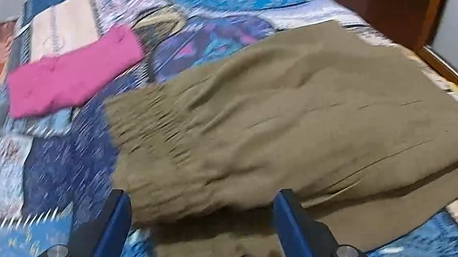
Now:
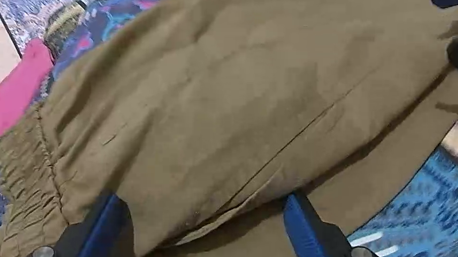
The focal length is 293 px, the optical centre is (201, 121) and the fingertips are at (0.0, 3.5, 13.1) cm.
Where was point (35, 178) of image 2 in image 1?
[159, 139]
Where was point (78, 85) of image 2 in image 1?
[210, 82]
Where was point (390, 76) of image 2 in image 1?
[428, 150]
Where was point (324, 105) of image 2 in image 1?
[385, 154]
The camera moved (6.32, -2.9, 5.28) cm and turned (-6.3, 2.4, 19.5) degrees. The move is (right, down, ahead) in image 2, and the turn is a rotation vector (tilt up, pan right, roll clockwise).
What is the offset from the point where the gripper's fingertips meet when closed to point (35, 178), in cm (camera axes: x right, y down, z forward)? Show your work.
Match in image 1: (159, 139)
Lens distortion: too large to triangulate
Estimated depth ≈ 15.0 cm
Right of the camera ≈ -9.8 cm
Down from the camera ≈ 3.4 cm
From the fingertips = (right, down, depth) - fingertips = (-9.8, 3.4, 15.0) - (0.0, 3.5, 13.1) = (-9.8, -0.1, 1.9) cm
Between the fingers? no
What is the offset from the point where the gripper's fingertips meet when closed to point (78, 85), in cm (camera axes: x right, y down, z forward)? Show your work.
Match in image 1: (210, 82)
Lens distortion: too large to triangulate
Estimated depth ≈ 18.2 cm
Right of the camera ≈ -8.2 cm
Down from the camera ≈ -2.4 cm
From the fingertips = (right, down, depth) - fingertips = (-8.2, -2.4, 18.2) - (0.0, 3.5, 13.1) = (-8.2, -5.9, 5.1) cm
Between the fingers? no
